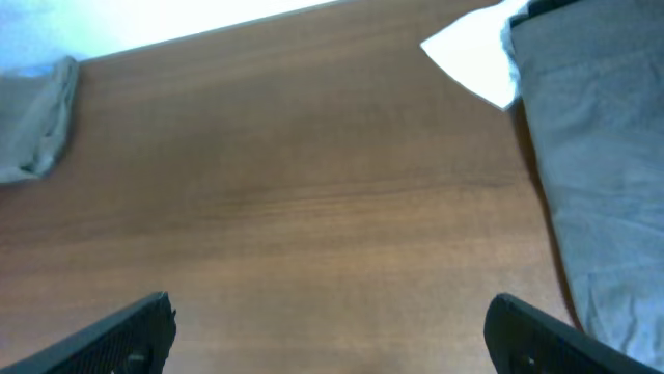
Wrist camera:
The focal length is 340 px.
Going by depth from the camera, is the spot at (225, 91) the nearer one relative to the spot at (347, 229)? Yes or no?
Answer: no
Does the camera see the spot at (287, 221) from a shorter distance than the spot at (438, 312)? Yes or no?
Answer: no
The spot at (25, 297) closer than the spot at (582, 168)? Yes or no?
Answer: no
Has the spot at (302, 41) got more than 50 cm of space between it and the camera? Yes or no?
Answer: yes
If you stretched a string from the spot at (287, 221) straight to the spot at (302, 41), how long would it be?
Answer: about 35.1 cm
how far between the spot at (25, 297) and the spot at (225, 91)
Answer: about 45.8 cm
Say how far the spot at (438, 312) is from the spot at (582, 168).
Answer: about 23.9 cm
